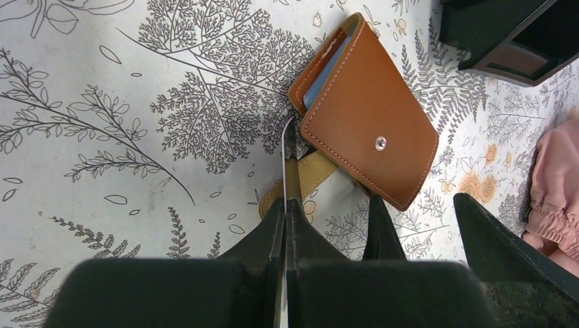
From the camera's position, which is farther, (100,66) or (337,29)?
(337,29)

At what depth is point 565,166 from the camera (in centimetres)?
34.4

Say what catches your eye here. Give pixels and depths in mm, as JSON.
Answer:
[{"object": "card holder", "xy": [369, 116], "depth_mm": 171}, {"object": "tan strap", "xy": [311, 171], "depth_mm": 174}]

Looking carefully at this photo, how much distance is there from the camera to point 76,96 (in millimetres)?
112

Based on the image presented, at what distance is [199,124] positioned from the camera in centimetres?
13.9

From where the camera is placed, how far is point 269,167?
16.3 cm

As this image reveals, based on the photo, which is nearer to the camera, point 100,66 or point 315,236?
point 315,236

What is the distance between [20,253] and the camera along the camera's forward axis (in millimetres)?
110

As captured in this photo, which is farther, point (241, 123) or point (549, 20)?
point (549, 20)

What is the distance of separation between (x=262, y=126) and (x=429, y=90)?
151mm

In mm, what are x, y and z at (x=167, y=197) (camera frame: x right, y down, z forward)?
(-57, 14, 136)

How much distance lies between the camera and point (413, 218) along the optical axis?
0.245 metres

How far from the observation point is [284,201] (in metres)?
0.139

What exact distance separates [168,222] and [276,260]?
3.28 inches

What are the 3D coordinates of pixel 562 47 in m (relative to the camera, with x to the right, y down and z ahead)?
(0.225, -0.099, 0.241)

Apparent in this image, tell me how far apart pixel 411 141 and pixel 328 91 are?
0.077 meters

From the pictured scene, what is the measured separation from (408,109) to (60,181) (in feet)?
0.613

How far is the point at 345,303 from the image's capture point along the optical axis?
31mm
